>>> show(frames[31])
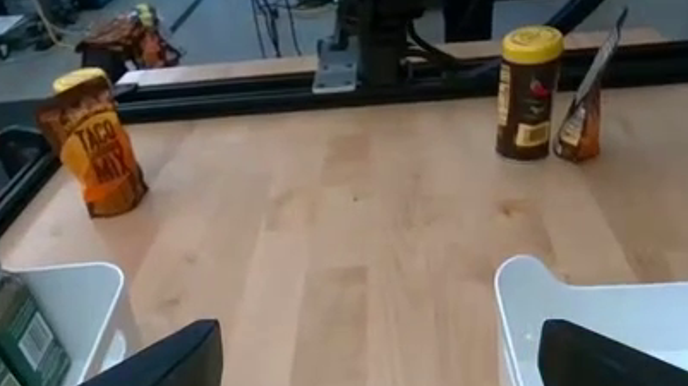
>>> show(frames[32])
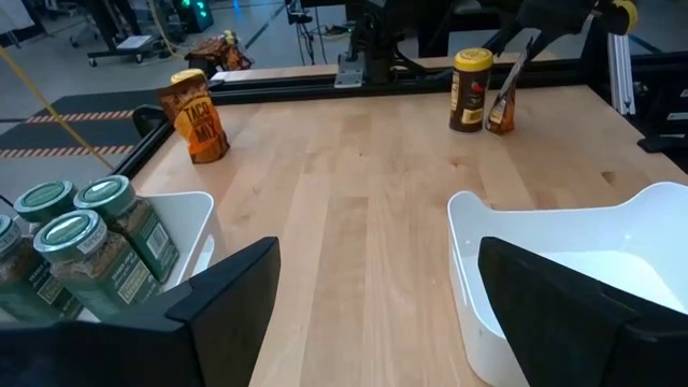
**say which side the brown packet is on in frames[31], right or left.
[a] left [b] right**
a

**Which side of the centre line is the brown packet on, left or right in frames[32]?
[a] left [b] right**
a

